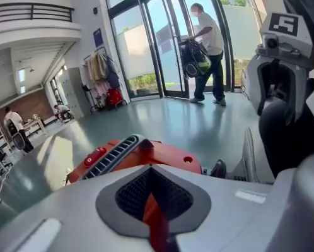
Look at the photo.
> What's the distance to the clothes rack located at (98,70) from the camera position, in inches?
65.2in
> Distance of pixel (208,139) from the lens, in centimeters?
77.0cm
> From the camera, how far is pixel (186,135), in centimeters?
87.1cm
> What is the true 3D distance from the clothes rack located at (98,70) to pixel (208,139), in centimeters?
234.4cm
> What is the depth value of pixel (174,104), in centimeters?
173.7cm
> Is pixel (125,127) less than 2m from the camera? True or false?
true
